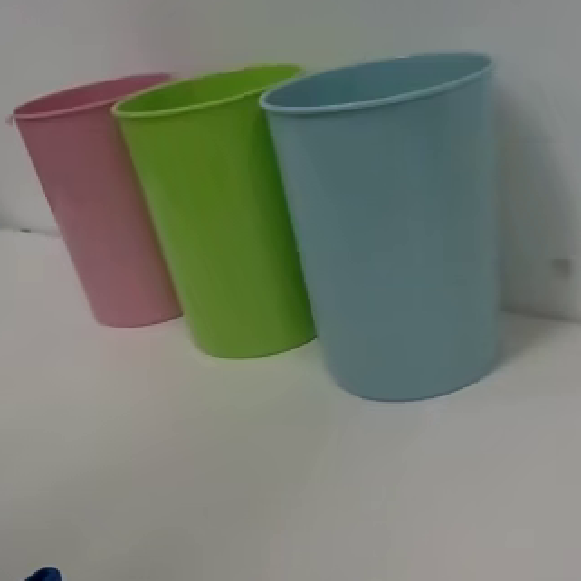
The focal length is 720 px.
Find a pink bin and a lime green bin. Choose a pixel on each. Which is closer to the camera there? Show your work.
Pink bin: pixel (76, 151), depth ≈ 64.6 cm
Lime green bin: pixel (209, 176), depth ≈ 55.6 cm
Depths: 55.6 < 64.6
Closer: lime green bin
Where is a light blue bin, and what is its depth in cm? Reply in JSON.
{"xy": [393, 200], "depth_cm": 46.1}
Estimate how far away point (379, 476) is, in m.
0.475
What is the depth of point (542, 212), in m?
0.574
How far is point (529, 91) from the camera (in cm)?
53.1
